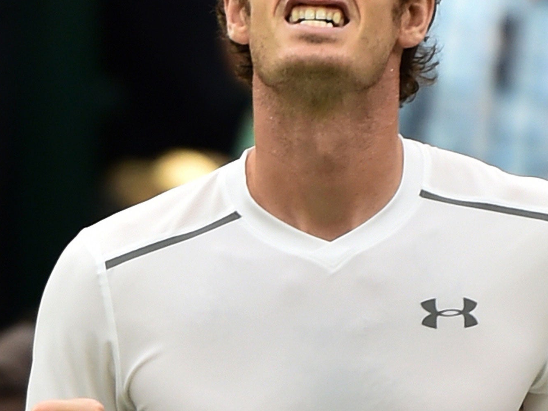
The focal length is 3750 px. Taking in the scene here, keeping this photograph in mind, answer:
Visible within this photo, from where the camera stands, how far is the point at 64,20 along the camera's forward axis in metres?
14.7

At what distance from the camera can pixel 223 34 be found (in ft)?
25.9

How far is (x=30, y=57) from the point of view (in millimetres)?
14878

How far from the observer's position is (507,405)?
21.4ft

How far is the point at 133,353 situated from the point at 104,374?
7 cm

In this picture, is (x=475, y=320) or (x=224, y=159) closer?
(x=475, y=320)

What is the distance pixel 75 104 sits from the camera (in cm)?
1465

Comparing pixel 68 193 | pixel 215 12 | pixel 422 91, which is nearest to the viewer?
pixel 215 12

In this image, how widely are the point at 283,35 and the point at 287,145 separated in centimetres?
26

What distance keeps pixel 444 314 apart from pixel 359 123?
0.43 meters

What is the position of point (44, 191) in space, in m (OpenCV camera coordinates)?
(-0.89, -0.06, 14.60)

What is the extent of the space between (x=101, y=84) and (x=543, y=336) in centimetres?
816

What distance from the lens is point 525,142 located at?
12.2 meters

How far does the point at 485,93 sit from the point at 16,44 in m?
3.08

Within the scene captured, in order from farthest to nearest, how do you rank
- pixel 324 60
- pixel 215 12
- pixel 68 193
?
pixel 68 193, pixel 215 12, pixel 324 60

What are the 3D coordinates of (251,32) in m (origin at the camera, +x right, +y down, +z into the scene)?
(-0.04, -0.31, 6.79)

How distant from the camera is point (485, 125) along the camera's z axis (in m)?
12.2

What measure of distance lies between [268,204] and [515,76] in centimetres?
558

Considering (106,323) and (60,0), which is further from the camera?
(60,0)

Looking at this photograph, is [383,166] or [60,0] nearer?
[383,166]

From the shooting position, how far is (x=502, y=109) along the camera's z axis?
1225cm

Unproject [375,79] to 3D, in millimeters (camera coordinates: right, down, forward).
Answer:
(181, -226, 6712)

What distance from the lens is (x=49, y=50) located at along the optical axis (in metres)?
14.7
